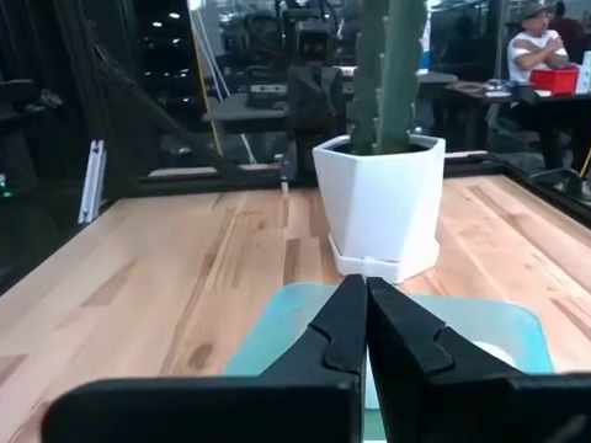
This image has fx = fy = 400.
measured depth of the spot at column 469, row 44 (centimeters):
309.9
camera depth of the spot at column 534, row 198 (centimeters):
60.0
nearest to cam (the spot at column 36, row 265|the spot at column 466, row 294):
spot at column 466, row 294
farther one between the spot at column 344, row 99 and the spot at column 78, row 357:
spot at column 344, row 99
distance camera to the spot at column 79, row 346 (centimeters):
37.0
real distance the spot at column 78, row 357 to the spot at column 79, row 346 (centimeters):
1.6
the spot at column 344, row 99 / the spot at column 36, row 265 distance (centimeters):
46.0
